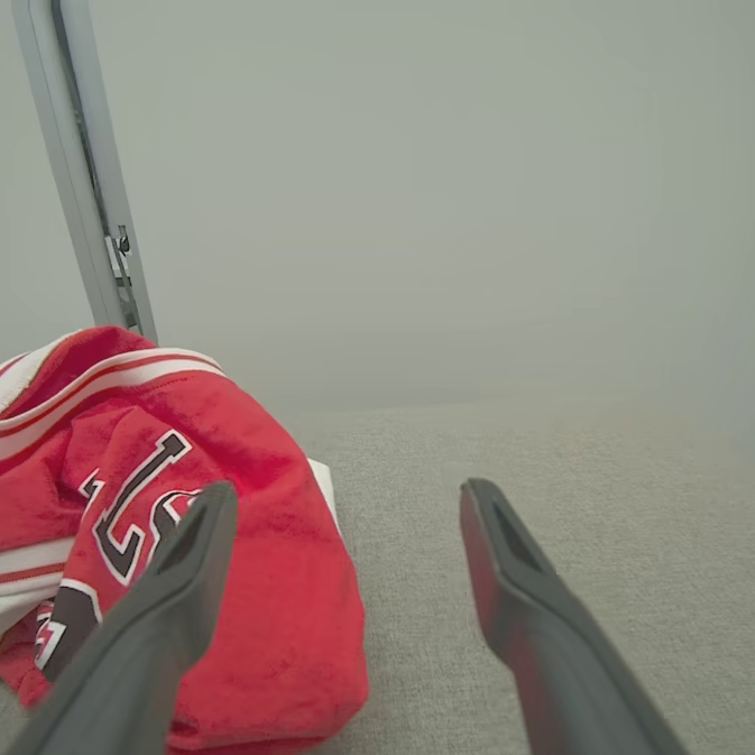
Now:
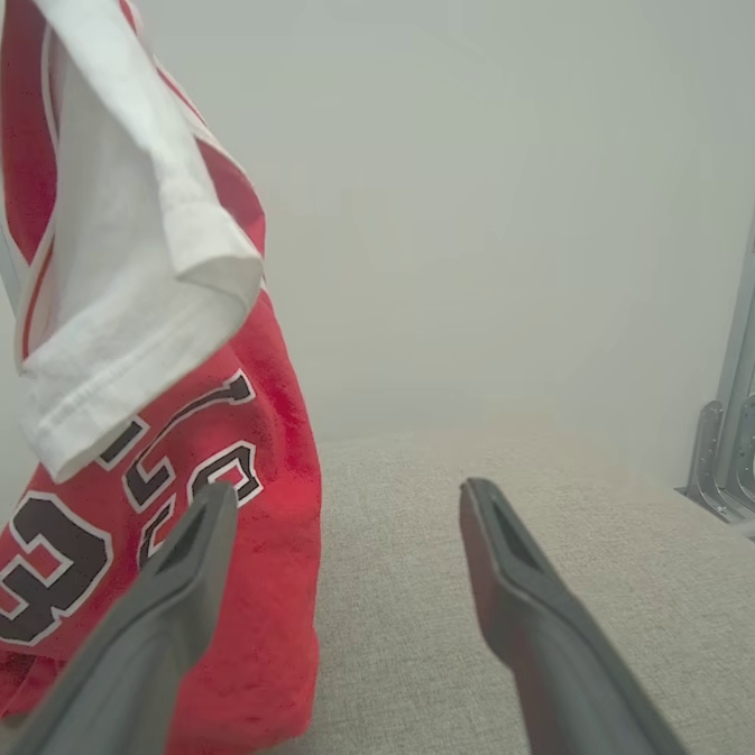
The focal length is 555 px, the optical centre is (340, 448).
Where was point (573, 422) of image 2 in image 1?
[665, 403]
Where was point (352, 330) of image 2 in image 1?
[430, 284]
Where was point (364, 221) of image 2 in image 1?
[455, 160]
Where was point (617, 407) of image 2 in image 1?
[717, 391]
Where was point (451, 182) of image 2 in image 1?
[560, 119]
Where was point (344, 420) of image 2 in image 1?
[412, 382]
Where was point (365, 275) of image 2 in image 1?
[450, 223]
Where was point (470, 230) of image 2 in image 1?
[575, 177]
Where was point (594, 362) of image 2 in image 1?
[697, 338]
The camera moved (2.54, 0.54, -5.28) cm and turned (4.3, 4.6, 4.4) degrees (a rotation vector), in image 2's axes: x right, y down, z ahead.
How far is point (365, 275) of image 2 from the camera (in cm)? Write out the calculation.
Match in image 1: (450, 223)
Lens distortion: small
Corrected for the turn = (450, 223) rotated by (-4.3, -4.6, -4.4) degrees = (387, 267)
Parallax in x = 387 − 365 = 22 px
Pixels from centre = 387 − 340 = 47 px
Depth = (focal length × move right − pixels from centre × move ahead) / parallax = (555 × 2.54 − 47 × (-5.28)) / 22 = (1409.7 − (-248.16)) / 22 = 1657.86 / 22 = 75.4 cm
